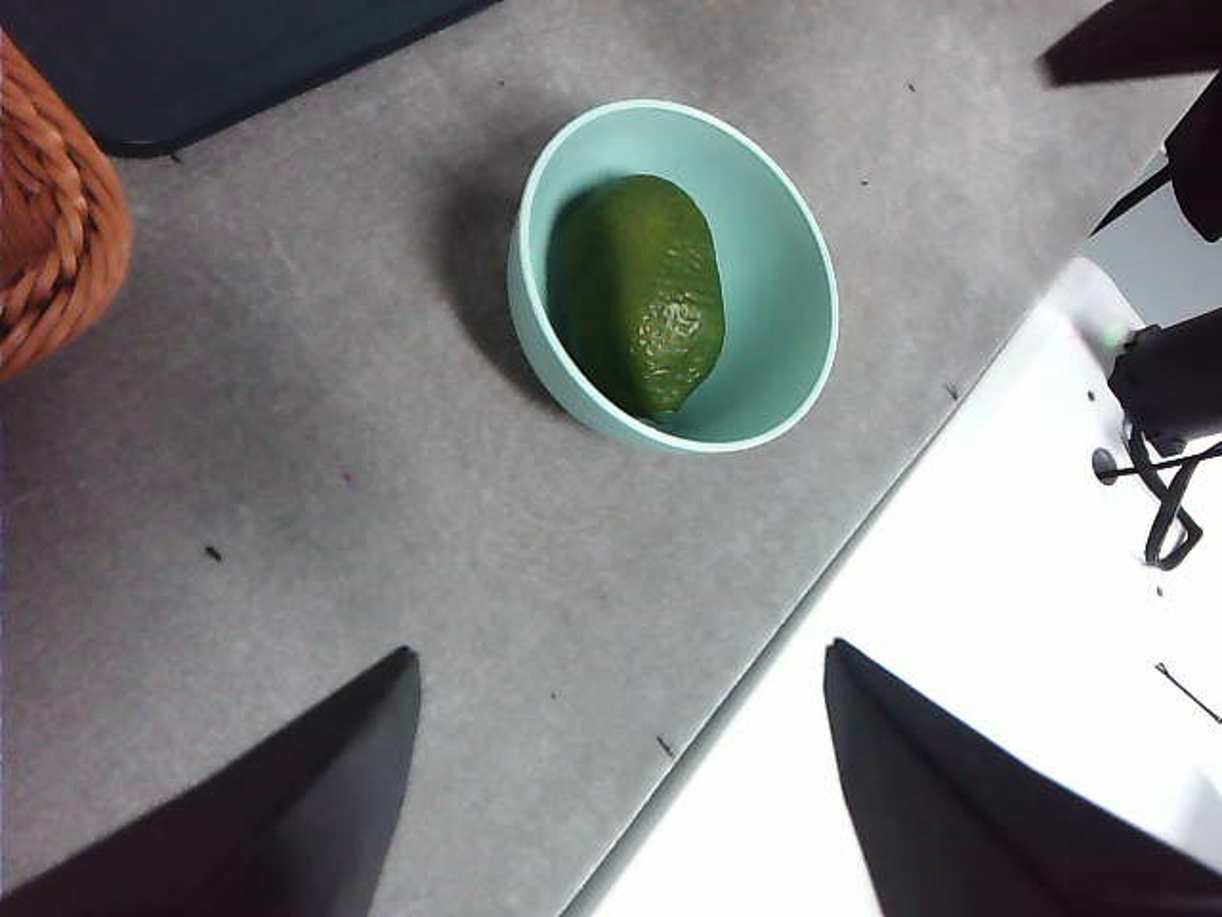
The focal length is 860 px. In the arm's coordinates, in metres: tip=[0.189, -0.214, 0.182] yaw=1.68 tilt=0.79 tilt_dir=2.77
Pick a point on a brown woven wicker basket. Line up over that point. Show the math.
Brown woven wicker basket: pixel (65, 220)
Where the gripper would land: (402, 712)
Offset right in the image ≈ -0.096 m
Offset up in the image ≈ 0.102 m
Image right, in the arm's axes = (cos(yaw), sin(yaw)) = (cos(1.68), sin(1.68)) = (-0.109, 0.994)
Image up, in the arm's axes = (-sin(yaw), cos(yaw)) = (-0.994, -0.109)
Move = offset right × image right + offset up × image up = -0.096 × (-0.109, 0.994) + 0.102 × (-0.994, -0.109) = (-0.091, -0.107) m
Target = tip + move = (0.189, -0.214) + (-0.091, -0.107) = (0.098, -0.321) m
Distance to move = √((-0.091)² + (-0.107)²) = 0.140 m
Lined up before the move (within 0.02 m)? 0.140 ≥ 0.02, so no
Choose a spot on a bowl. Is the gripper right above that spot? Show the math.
Bowl: pixel (766, 381)
Where the gripper would land: (402, 712)
Offset right in the image ≈ 0.113 m
Offset up in the image ≈ 0.114 m
Image right, in the arm's axes = (cos(yaw), sin(yaw)) = (cos(1.68), sin(1.68)) = (-0.109, 0.994)
Image up, in the arm's axes = (-sin(yaw), cos(yaw)) = (-0.994, -0.109)
Move = offset right × image right + offset up × image up = 0.113 × (-0.109, 0.994) + 0.114 × (-0.994, -0.109) = (-0.126, 0.100) m
Target = tip + move = (0.189, -0.214) + (-0.126, 0.100) = (0.063, -0.114) m
Distance to move = √((-0.126)² + 0.100²) = 0.161 m
Lined up (within 0.02 m)? 0.161 ≥ 0.02, so no
